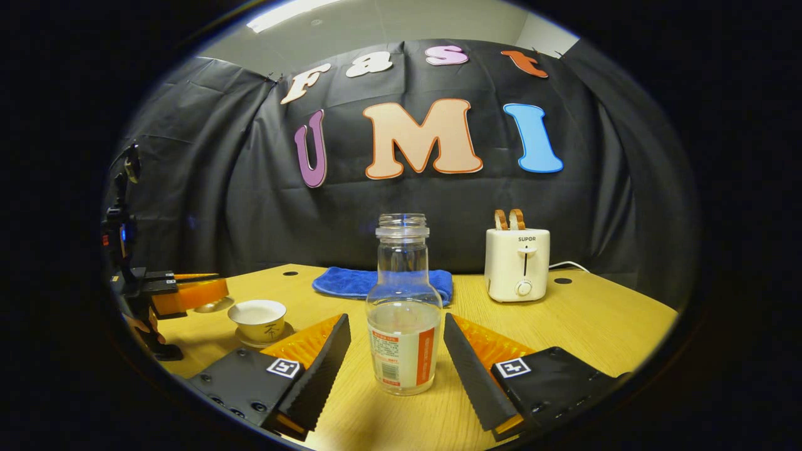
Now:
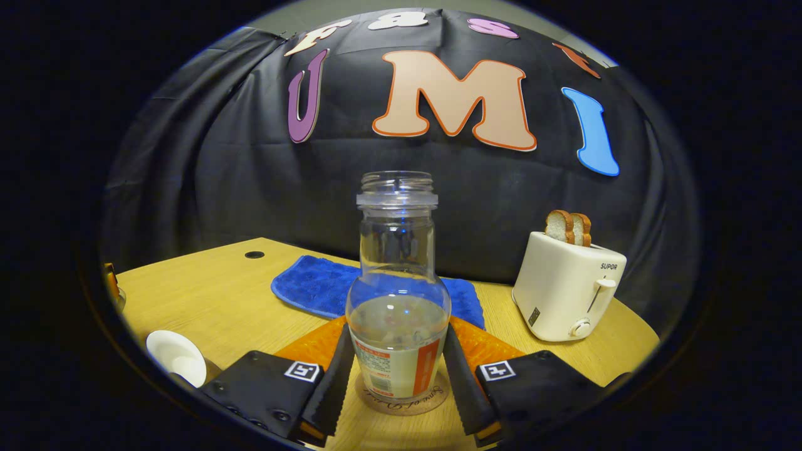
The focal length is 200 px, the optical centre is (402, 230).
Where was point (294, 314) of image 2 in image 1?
[328, 299]
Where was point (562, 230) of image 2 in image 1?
[499, 222]
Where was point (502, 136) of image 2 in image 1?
[455, 165]
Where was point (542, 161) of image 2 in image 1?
[489, 176]
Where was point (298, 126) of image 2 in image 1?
[311, 175]
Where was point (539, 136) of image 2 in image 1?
[484, 157]
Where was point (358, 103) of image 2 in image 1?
[353, 154]
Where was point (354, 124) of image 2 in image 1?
[353, 172]
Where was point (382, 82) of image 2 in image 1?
[366, 134]
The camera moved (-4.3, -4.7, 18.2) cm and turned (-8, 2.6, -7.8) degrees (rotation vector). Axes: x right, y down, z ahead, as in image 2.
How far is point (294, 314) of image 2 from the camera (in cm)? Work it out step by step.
In image 1: (328, 299)
Lens distortion: too large to triangulate
Depth by eye ≈ 24.7 cm
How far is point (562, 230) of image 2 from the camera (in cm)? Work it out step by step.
In image 1: (499, 222)
Lens distortion: too large to triangulate
Depth by eye ≈ 24.0 cm
